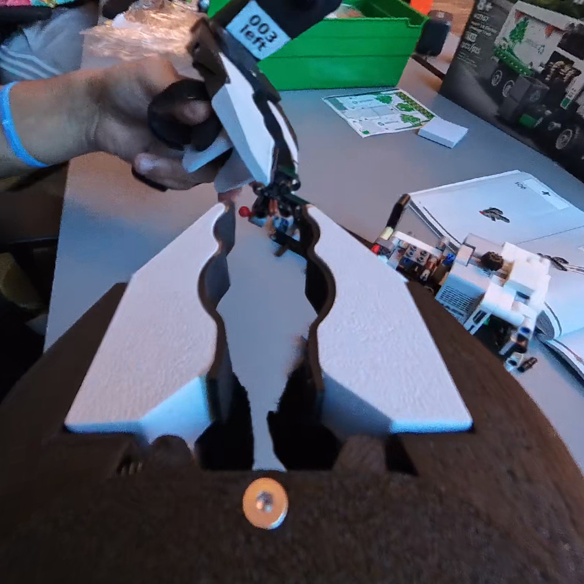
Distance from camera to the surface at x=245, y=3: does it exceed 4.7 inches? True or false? True
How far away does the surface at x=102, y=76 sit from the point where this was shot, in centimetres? 24.3 centimetres
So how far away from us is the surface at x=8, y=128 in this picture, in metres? 0.248 metres
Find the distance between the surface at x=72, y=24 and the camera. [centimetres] 77.1 centimetres
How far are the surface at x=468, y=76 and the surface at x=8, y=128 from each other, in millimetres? 580 millimetres
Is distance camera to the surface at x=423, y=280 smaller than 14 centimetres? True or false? False
